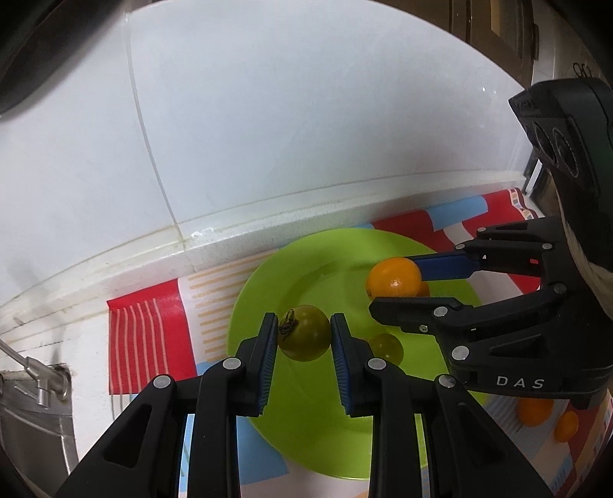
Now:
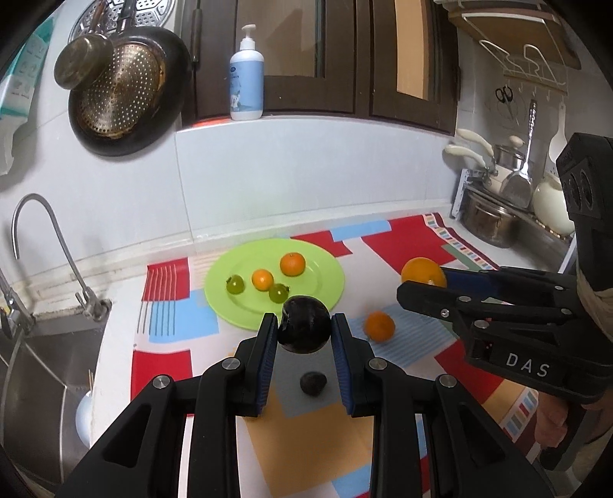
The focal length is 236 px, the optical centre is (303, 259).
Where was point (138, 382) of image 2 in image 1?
out of view
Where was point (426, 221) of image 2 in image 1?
[512, 200]
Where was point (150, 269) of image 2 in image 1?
[113, 308]
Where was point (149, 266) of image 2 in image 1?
[112, 303]
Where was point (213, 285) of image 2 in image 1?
hidden
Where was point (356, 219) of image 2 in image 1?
[454, 193]
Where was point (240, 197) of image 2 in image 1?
[284, 148]
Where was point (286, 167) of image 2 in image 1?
[379, 94]
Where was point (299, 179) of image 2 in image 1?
[396, 120]
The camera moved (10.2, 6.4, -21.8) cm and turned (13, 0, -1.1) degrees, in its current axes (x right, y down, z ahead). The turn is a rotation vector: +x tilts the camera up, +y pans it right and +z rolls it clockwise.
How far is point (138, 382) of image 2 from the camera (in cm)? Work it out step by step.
Same point in image 1: out of view, so can't triangulate
Estimated depth ~ 20.2 cm
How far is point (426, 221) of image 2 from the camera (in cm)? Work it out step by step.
Same point in image 1: (512, 200)
Lens distortion: too large to triangulate
Estimated depth ~ 56.9 cm
